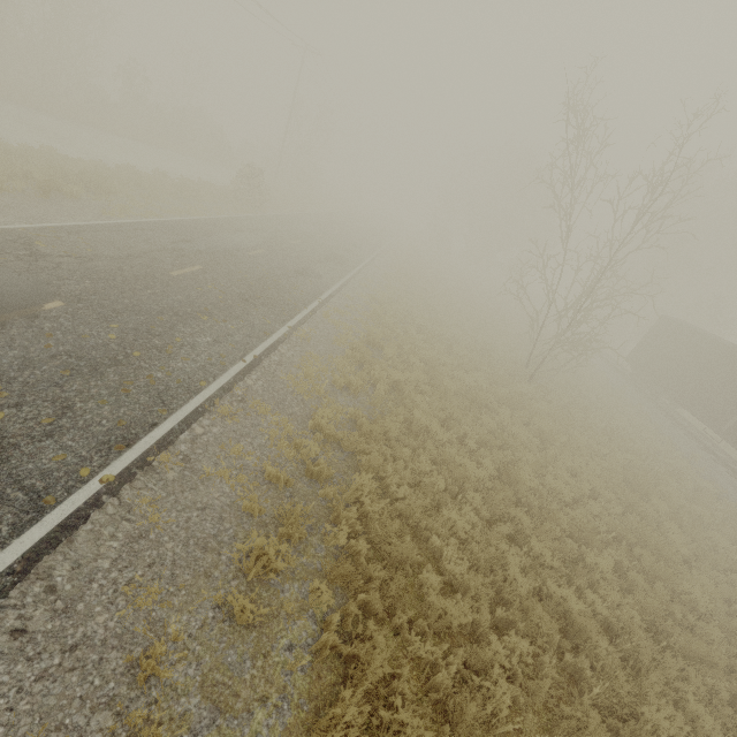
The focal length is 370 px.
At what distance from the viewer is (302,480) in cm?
675

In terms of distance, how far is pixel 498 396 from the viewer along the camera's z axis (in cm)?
1368

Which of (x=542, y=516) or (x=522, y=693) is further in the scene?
(x=542, y=516)

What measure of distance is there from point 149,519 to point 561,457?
11661 millimetres

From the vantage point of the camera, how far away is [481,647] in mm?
5605

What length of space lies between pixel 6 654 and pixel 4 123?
26521 millimetres

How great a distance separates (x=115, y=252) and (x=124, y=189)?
7.89m

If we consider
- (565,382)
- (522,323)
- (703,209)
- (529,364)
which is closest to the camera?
(529,364)

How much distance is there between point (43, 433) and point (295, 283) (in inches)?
426

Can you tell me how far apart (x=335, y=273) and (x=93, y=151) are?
16.9 meters

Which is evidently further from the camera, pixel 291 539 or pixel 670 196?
pixel 670 196

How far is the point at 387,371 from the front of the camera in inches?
462

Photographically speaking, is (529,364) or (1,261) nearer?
(1,261)

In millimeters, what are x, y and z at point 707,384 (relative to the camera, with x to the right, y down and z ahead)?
(17745, 813, 19281)

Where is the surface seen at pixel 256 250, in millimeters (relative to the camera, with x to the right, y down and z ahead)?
(-4975, -5230, 16328)

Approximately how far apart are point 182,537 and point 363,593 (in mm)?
2707

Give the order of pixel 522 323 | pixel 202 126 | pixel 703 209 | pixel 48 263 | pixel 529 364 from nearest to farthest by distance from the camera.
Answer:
pixel 48 263, pixel 529 364, pixel 522 323, pixel 703 209, pixel 202 126

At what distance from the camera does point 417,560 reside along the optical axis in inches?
253

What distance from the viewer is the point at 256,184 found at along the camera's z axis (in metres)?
24.0

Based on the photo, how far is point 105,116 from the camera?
3014 cm

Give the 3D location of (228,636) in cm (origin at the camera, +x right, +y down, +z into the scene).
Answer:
(-164, 313, 431)

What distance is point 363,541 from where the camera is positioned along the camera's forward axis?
617cm
